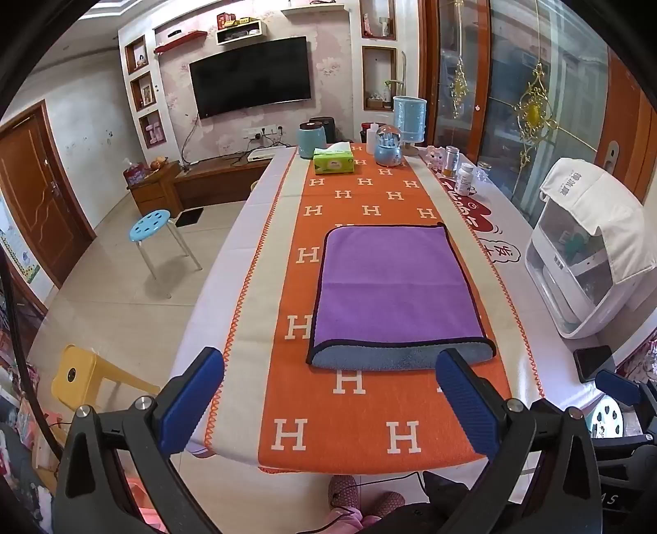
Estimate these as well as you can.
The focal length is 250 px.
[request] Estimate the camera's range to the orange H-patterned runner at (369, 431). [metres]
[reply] 0.284
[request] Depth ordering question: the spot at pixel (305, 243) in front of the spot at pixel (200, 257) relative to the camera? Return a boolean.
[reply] True
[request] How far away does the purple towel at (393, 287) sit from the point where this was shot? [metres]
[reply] 0.444
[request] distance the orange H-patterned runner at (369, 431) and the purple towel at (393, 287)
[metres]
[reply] 0.251
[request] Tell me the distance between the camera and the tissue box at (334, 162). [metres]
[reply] 0.769
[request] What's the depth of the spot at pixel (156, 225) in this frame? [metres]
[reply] 1.226
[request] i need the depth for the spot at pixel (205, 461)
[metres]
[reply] 0.810
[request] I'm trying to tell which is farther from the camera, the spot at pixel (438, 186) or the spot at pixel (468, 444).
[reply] spot at pixel (438, 186)
